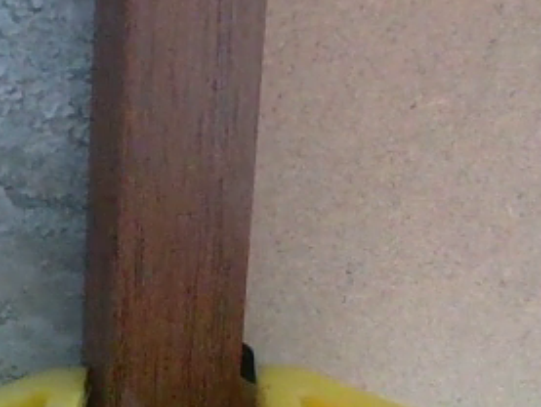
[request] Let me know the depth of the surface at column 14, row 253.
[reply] Its depth is about 3.5 in.
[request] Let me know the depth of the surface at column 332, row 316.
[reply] Its depth is about 4.3 in.
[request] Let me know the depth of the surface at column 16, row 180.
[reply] Its depth is about 3.4 in.
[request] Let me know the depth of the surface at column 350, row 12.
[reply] Its depth is about 3.9 in.
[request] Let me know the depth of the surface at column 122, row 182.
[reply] Its depth is about 3.0 in.
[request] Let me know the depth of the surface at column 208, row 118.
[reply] Its depth is about 3.1 in.
